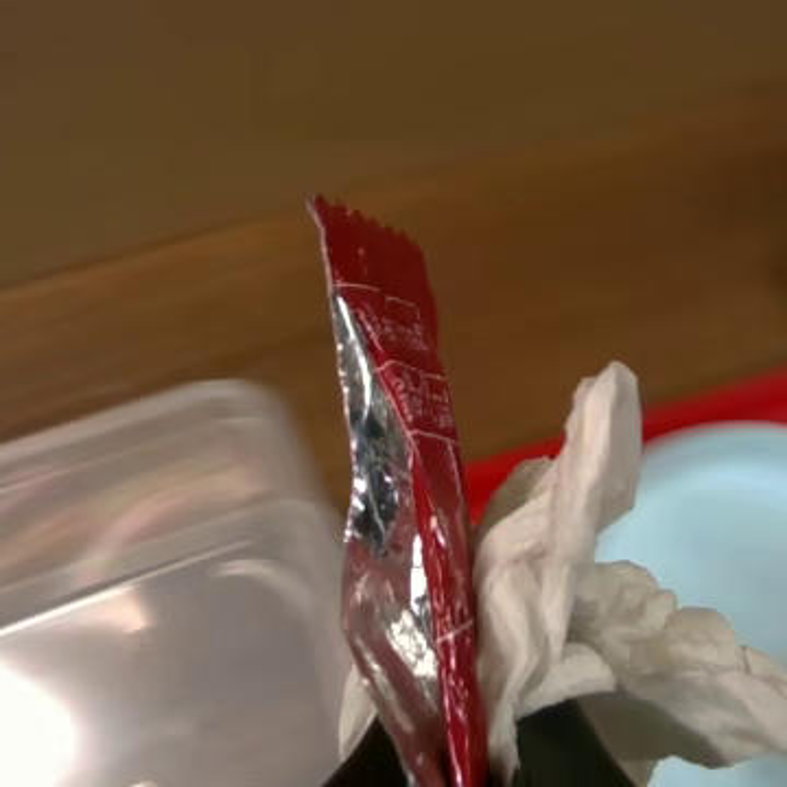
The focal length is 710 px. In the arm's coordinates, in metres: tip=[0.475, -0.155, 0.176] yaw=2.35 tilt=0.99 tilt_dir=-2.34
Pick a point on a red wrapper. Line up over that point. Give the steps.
Red wrapper: pixel (409, 593)
Where the gripper would land: (483, 646)
Offset right in the image: about -0.006 m
Offset up in the image: about -0.001 m
Image right, in the arm's axes = (cos(yaw), sin(yaw)) = (cos(2.35), sin(2.35)) = (-0.703, 0.711)
Image up, in the arm's axes = (-sin(yaw), cos(yaw)) = (-0.711, -0.703)
Move = offset right * image right + offset up * image up = -0.006 * (-0.703, 0.711) + (-0.001) * (-0.711, -0.703) = (0.005, -0.004) m
New position = tip + move = (0.475, -0.155) + (0.005, -0.004) = (0.480, -0.159) m
Distance to move = sqrt(0.005^2 + (-0.004)^2) = 0.006 m
Lined up already (within 0.02 m)? 0.006 < 0.02, so yes
